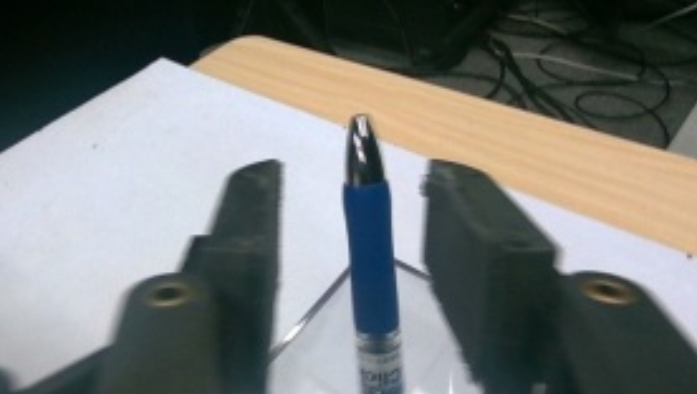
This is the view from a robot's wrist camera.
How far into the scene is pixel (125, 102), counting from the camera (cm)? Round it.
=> 41
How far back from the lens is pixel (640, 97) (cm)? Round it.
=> 145
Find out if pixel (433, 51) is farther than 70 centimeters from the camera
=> Yes
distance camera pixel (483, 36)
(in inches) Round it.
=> 68
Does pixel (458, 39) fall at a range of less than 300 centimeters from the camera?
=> Yes
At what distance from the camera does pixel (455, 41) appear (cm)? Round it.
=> 157
